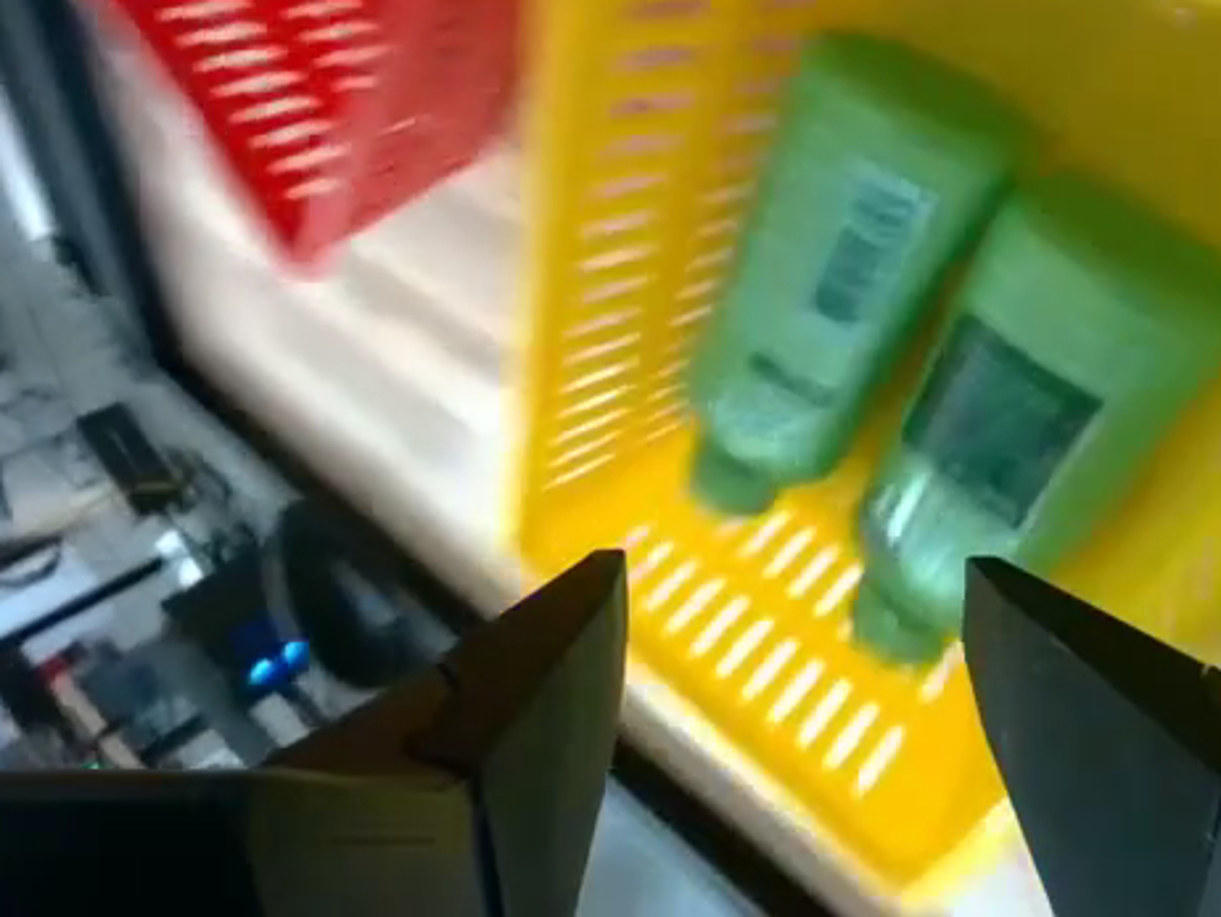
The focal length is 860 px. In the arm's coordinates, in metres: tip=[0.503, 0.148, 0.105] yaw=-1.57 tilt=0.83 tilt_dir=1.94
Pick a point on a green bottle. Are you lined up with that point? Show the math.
Green bottle: at (1098, 321)
Where the gripper would land, going straight down: (985, 469)
Gap right in the image ≈ 0.010 m
Gap up in the image ≈ 0.028 m
Image right, in the arm's axes = (cos(yaw), sin(yaw)) = (cos(-1.57), sin(-1.57)) = (0.001, -1.000)
Image up, in the arm's axes = (-sin(yaw), cos(yaw)) = (1.000, 0.001)
Move = gap right × image right + gap up × image up = 0.010 × (0.001, -1.000) + 0.028 × (1.000, 0.001) = (0.028, -0.010) m
Goal = tip + move = (0.503, 0.148) + (0.028, -0.010) = (0.531, 0.138) m
Length of the move = √(0.028² + (-0.010)²) = 0.030 m
Lined up (within 0.02 m)? 0.030 ≥ 0.02, so no
